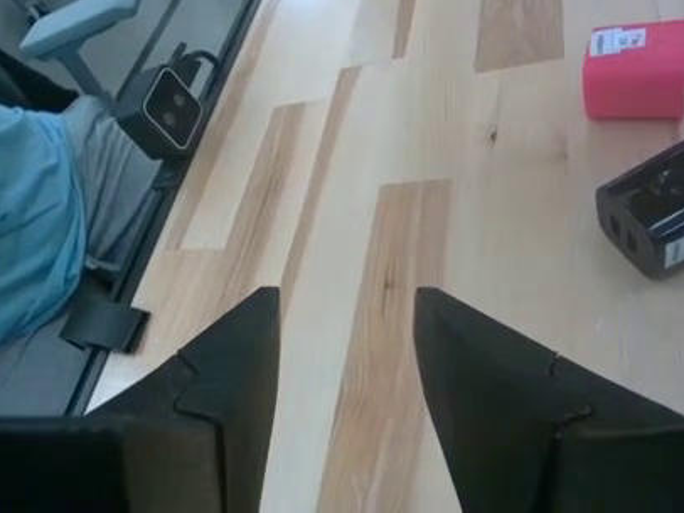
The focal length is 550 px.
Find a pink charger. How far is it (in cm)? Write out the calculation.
Pixel: (641, 58)
Edge pixels: (662, 22), (662, 117)
Span in pixels = 117 − 22 = 95 px
True span ≈ 3.9 cm
Distance = focal length × true span / span in pixels = 550 × 3.9 / 95 = 22.6 cm
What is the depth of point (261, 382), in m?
0.080
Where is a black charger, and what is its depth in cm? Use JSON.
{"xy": [678, 206], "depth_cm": 18.3}
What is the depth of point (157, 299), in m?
0.313
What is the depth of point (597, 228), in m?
0.225
